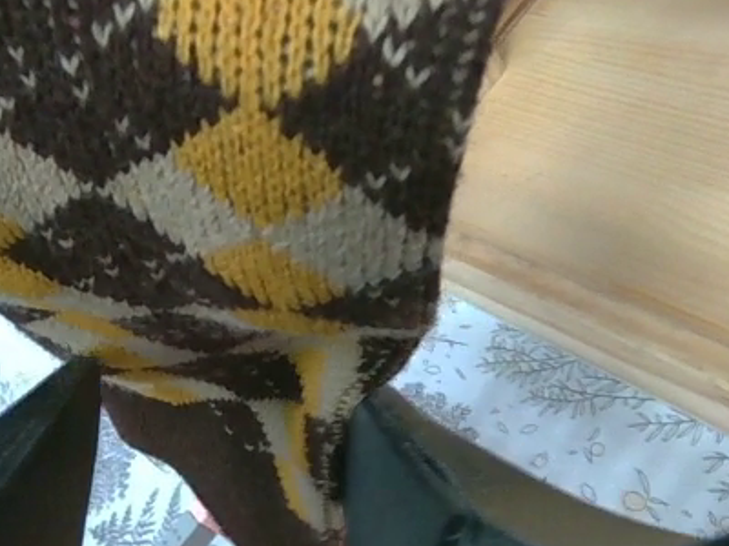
Tell me how far into the scene the surface at column 93, row 11 sits, measured from the camera. Give it in m. Digits only. 0.068
Is the surface at column 571, row 374 less than 0.2 m out from the lens? True or false? False.
Okay, the surface at column 591, row 424 versus the surface at column 381, row 339: which one's closer to the camera? surface at column 381, row 339
For this image, determine the depth of the surface at column 376, row 361. Give it in m. Digits only. 0.107
Need depth of the surface at column 496, row 272 from the camera. Give it in m. Digits only. 0.368
